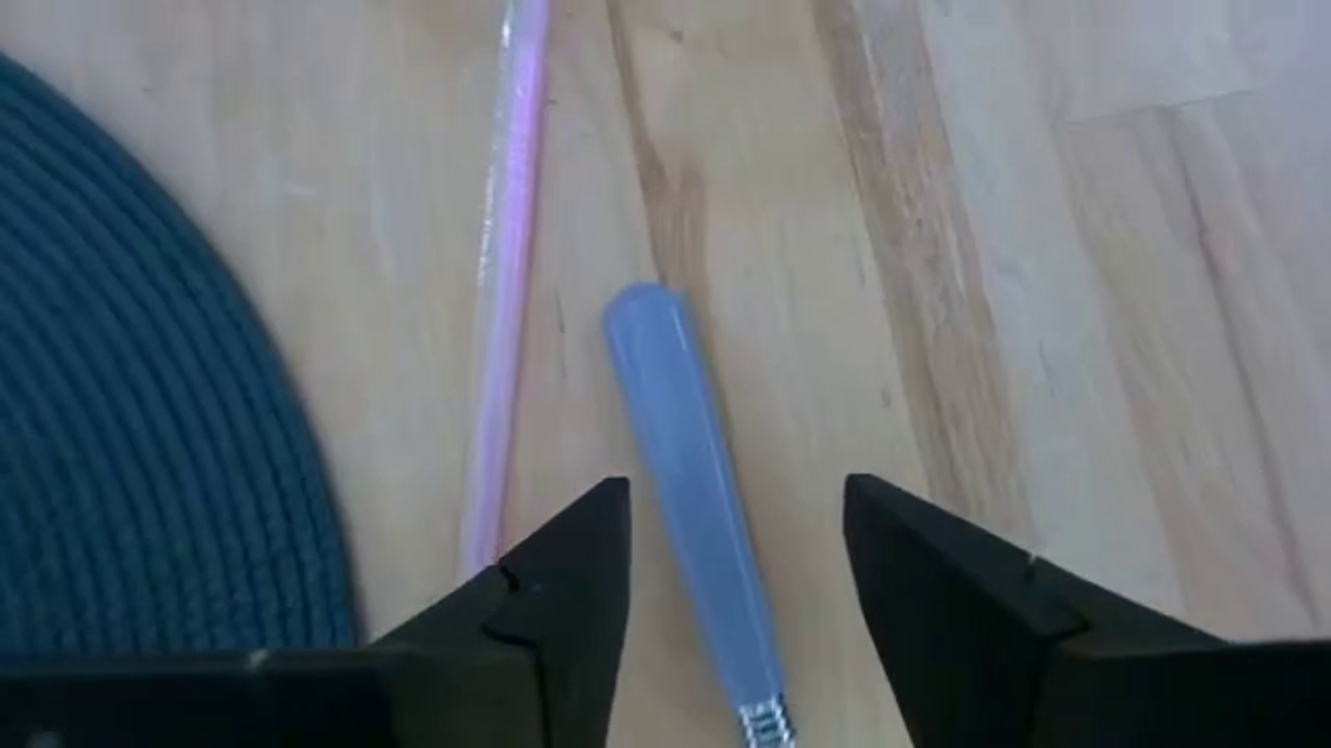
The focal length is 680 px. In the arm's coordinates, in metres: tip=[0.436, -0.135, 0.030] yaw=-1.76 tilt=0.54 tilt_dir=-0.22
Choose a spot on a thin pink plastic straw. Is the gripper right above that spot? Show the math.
Thin pink plastic straw: pixel (514, 152)
Going straight down, the gripper lands at: (720, 501)
Gap right in the image ≈ -0.044 m
Gap up in the image ≈ 0.074 m
Image right, in the arm's axes = (cos(yaw), sin(yaw)) = (cos(-1.76), sin(-1.76)) = (-0.188, -0.982)
Image up, in the arm's axes = (-sin(yaw), cos(yaw)) = (0.982, -0.188)
Move = gap right × image right + gap up × image up = -0.044 × (-0.188, -0.982) + 0.074 × (0.982, -0.188) = (0.081, 0.029) m
Target = tip + move = (0.436, -0.135) + (0.081, 0.029) = (0.517, -0.106) m
Distance to move = √(0.081² + 0.029²) = 0.086 m
Lined up (within 0.02 m)? 0.086 ≥ 0.02, so no
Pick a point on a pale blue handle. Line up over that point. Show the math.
Pale blue handle: pixel (649, 321)
Going straight down, the gripper lands at: (720, 501)
Gap right in the image ≈ -0.014 m
Gap up in the image ≈ 0.037 m
Image right, in the arm's axes = (cos(yaw), sin(yaw)) = (cos(-1.76), sin(-1.76)) = (-0.188, -0.982)
Image up, in the arm's axes = (-sin(yaw), cos(yaw)) = (0.982, -0.188)
Move = gap right × image right + gap up × image up = -0.014 × (-0.188, -0.982) + 0.037 × (0.982, -0.188) = (0.039, 0.007) m
Target = tip + move = (0.436, -0.135) + (0.039, 0.007) = (0.475, -0.128) m
Distance to move = √(0.039² + 0.007²) = 0.040 m
Lined up before moving (within 0.02 m)? 0.040 ≥ 0.02, so no
